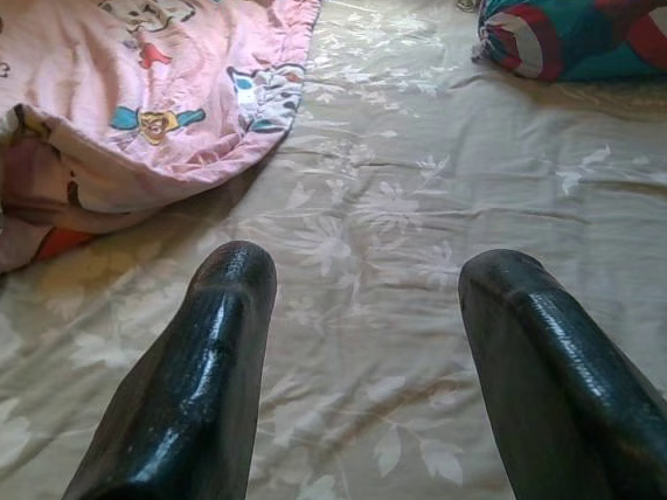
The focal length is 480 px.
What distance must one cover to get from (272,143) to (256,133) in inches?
1.14

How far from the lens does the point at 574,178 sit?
24.62 inches

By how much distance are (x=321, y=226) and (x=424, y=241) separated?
0.384 ft

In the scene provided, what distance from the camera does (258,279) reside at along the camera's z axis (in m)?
0.09

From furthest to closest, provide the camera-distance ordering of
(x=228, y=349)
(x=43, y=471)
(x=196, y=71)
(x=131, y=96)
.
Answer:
(x=196, y=71), (x=131, y=96), (x=43, y=471), (x=228, y=349)

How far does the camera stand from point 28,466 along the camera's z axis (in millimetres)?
337

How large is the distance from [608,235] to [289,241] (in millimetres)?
377

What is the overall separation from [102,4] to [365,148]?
2.039 feet

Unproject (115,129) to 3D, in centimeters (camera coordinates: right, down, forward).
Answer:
(-27.4, -15.1, 58.1)

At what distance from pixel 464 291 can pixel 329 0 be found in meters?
1.05

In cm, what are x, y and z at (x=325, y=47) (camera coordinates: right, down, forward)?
(-1.6, -36.7, 84.3)

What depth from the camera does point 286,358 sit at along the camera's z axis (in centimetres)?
41.3

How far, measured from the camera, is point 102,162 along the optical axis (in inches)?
17.41

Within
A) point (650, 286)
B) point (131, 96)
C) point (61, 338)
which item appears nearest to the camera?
point (61, 338)

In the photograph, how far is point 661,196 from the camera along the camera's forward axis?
0.61m

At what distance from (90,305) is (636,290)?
549 mm

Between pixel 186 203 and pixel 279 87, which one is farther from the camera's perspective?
pixel 279 87

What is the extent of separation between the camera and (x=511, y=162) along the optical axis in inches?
25.24

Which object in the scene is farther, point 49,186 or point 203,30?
point 203,30

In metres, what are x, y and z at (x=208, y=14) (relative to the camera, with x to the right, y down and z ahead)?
(-0.237, -0.445, 0.876)

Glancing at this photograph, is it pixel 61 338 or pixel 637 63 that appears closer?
pixel 61 338

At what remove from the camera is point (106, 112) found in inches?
24.26

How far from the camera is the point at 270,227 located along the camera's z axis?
1.731ft
